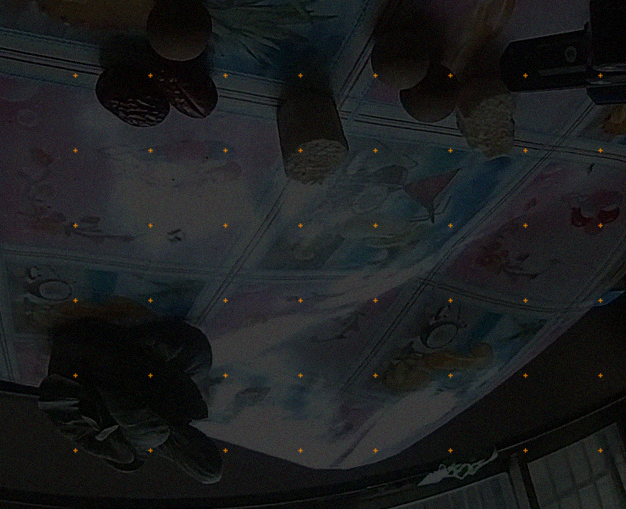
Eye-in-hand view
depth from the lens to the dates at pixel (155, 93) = 0.175 meters
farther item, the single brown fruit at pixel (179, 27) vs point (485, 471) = Point (485, 471)
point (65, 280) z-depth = 0.310 meters
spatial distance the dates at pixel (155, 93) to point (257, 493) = 1.216 meters
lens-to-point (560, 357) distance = 1.711 meters
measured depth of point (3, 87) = 0.171 meters
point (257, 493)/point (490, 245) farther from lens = Point (257, 493)
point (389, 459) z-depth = 1.356 meters
